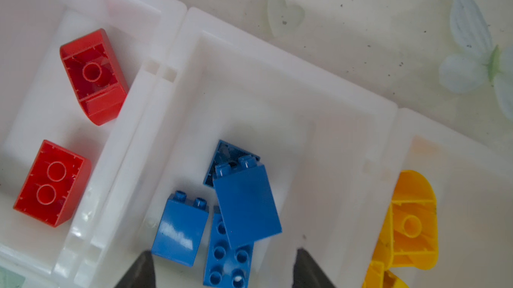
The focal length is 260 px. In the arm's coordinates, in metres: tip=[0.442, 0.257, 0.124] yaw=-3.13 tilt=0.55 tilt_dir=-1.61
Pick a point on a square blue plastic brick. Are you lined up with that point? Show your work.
Square blue plastic brick: pixel (245, 197)
Where the gripper would land: (222, 217)
Error right in the picture ≈ 0.012 m
Error up in the picture ≈ 0.011 m
Picture right, in the arm's axes = (cos(yaw), sin(yaw)) = (cos(-3.13), sin(-3.13)) = (-1.000, -0.012)
Picture up, in the arm's axes = (-sin(yaw), cos(yaw)) = (0.012, -1.000)
Move = error right × picture right + error up × picture up = 0.012 × (-1.000, -0.012) + 0.011 × (0.012, -1.000) = (-0.012, -0.011) m
Target = tip + move = (0.442, 0.257) + (-0.012, -0.011) = (0.430, 0.246) m
Distance to move = √((-0.012)² + (-0.011)²) = 0.016 m
Lined up (within 0.02 m)? 0.016 < 0.02, so yes
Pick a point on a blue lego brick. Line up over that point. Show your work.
Blue lego brick: pixel (184, 220)
Where the gripper would land: (222, 217)
Error right in the picture ≈ -0.027 m
Error up in the picture ≈ -0.012 m
Picture right, in the arm's axes = (cos(yaw), sin(yaw)) = (cos(-3.13), sin(-3.13)) = (-1.000, -0.012)
Picture up, in the arm's axes = (-sin(yaw), cos(yaw)) = (0.012, -1.000)
Move = error right × picture right + error up × picture up = -0.027 × (-1.000, -0.012) + (-0.012) × (0.012, -1.000) = (0.027, 0.012) m
Target = tip + move = (0.442, 0.257) + (0.027, 0.012) = (0.469, 0.269) m
Distance to move = √(0.027² + 0.012²) = 0.030 m
Lined up to begin with (within 0.02 m)? 0.030 ≥ 0.02, so no
